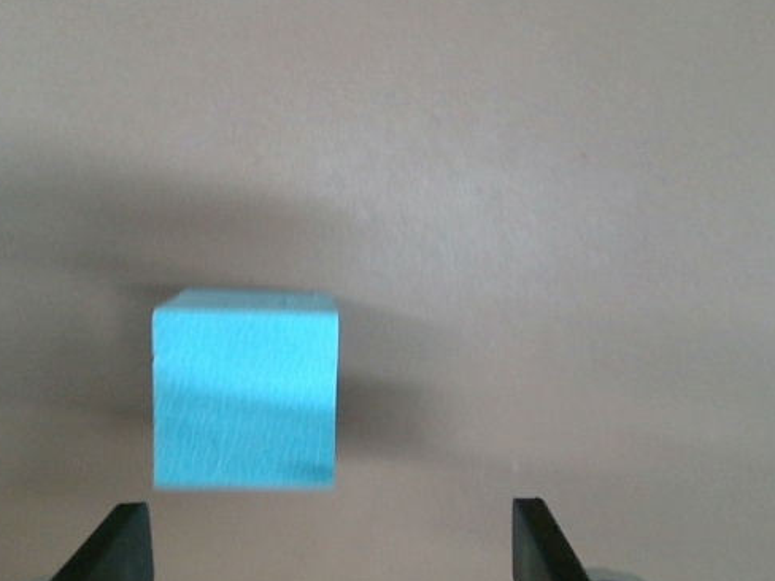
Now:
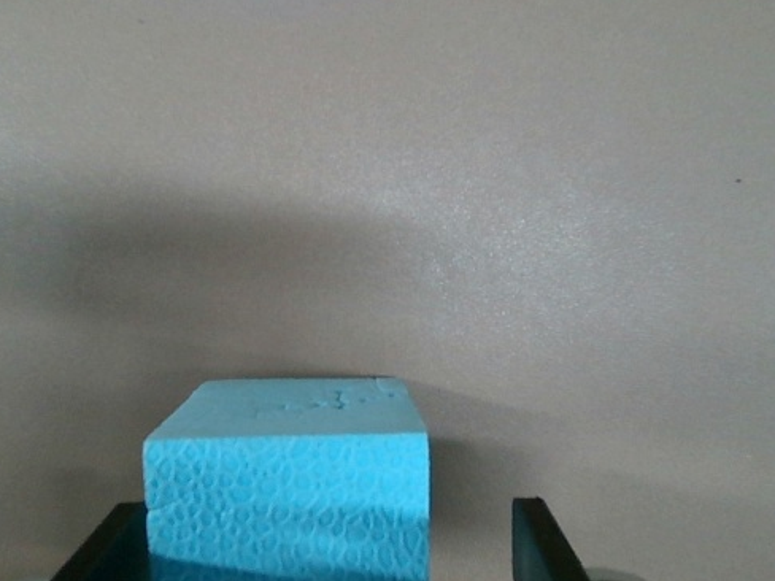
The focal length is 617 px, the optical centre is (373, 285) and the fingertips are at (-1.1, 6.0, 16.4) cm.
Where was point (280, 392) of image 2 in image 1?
[242, 296]
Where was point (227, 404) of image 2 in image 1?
[207, 299]
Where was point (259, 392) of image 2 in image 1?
[227, 296]
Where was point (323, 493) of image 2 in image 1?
[277, 347]
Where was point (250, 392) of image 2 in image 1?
[220, 295]
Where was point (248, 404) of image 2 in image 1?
[220, 301]
